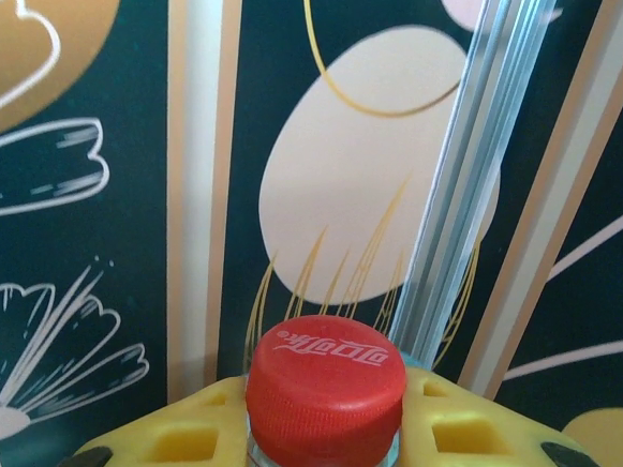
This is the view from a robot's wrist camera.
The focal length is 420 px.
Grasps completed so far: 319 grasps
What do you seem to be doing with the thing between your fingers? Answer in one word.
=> Grasping
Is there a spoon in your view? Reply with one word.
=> No
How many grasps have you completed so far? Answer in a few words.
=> 319 grasps
Which of the red-capped bottle at pixel (326,395) and the point at (469,185) is at the front, depth-wise? Answer in a sentence.
=> Comparing the red-capped bottle at pixel (326,395) with the point at (469,185), the nearer to the camera is the red-capped bottle at pixel (326,395).
depth check: the point at (288,421) vs the point at (278,79), which is farther
Answer in a sentence.
=> Ranking the point at (288,421) and the point at (278,79) by depth, the farther comes out as the point at (278,79).
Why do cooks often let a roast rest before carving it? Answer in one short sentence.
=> Resting helps the meat hold on to its juices when it is cut.
For the log: distance between the point at (297,156) and the point at (522,349)? Answer in a sentence.
=> The distance separating the point at (297,156) and the point at (522,349) is roughly 27.9 cm.
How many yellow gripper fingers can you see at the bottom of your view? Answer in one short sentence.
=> You can see two yellow gripper fingers.
